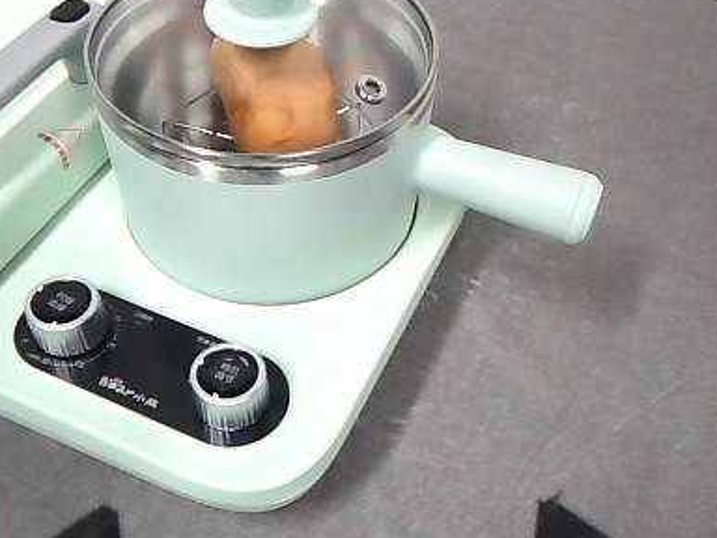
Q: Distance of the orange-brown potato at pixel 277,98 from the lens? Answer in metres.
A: Depth: 0.377 metres.
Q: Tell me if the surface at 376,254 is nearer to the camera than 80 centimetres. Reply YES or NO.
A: YES
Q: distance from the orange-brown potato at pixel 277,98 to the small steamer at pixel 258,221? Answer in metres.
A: My estimate is 0.058 metres.
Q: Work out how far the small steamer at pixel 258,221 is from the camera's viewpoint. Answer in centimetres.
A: Around 35.9 centimetres.
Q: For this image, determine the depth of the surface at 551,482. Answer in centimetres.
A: I'd estimate 40.7 centimetres.
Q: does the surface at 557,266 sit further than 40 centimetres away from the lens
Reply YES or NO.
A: YES
